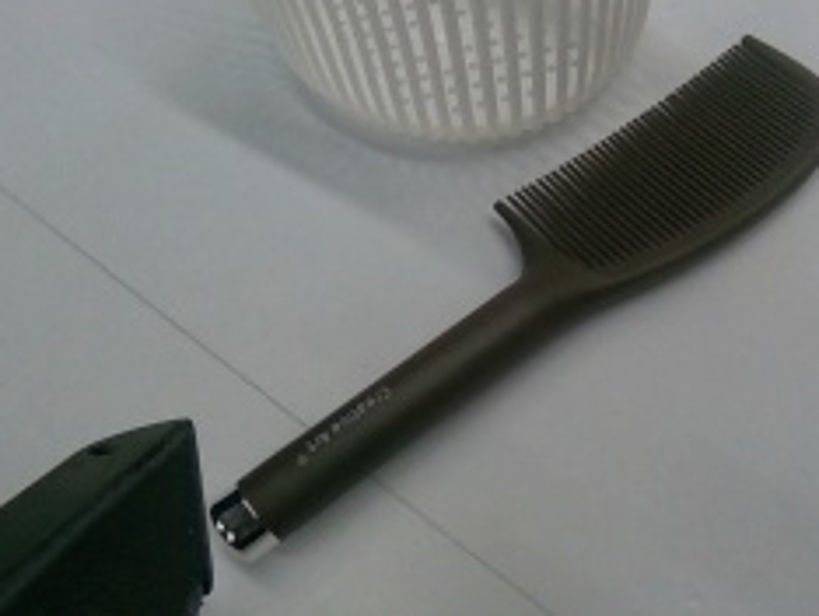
the handle - width ... 1.7cm
the handle length ... 10.9cm
camera range to the handle ... 18.8cm
range the white slatted basket @ [442, 64] to the black comb @ [701, 166] ... 7.9cm
